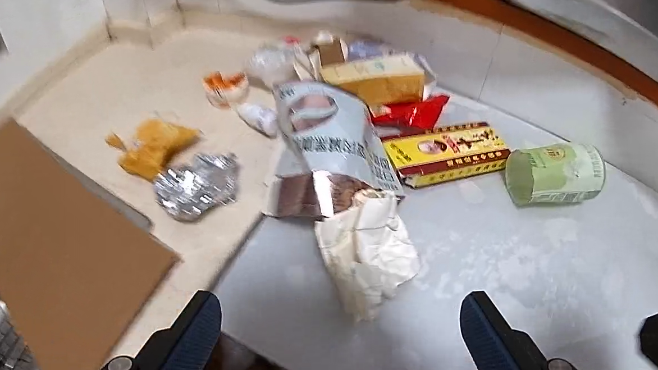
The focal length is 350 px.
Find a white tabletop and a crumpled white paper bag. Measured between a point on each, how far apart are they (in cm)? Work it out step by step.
White tabletop: at (535, 251), depth: about 27.6 cm
Crumpled white paper bag: at (366, 256), depth: about 22.8 cm
Gap across the image: about 16.0 cm
Depth gap = 27.6 - 22.8 = 4.8 cm
Straight-line distance = sqrt(gap across the image^2 + depth gap^2) = sqrt(16.0^2 + 4.8^2) = 16.7 cm
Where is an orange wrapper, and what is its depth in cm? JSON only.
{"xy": [153, 150], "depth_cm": 29.8}
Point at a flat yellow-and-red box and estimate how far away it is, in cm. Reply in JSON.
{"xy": [445, 155], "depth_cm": 30.8}
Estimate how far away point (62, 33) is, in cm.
42.8
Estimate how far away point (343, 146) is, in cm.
25.2
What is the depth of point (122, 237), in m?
0.255
